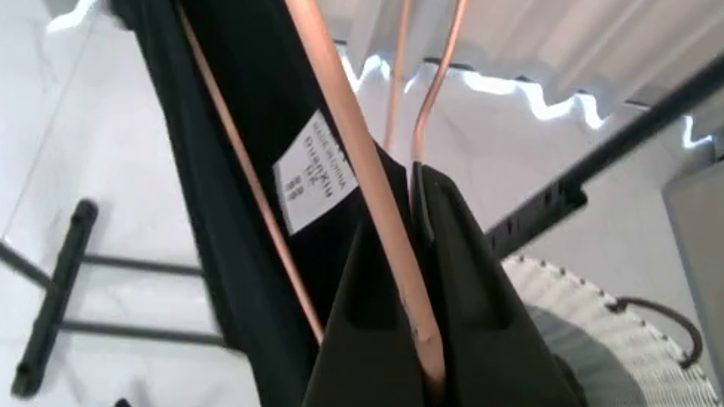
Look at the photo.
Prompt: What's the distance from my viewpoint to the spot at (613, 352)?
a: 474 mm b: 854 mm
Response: b

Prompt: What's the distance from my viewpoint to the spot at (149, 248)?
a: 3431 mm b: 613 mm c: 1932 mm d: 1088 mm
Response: d

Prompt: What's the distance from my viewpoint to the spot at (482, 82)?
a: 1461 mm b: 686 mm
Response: a

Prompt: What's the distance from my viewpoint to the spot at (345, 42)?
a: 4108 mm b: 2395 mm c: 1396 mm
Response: c

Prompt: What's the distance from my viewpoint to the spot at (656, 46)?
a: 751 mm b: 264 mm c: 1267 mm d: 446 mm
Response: c

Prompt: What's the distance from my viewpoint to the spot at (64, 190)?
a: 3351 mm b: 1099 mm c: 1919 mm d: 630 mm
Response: b

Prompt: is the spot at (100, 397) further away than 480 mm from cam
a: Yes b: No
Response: a

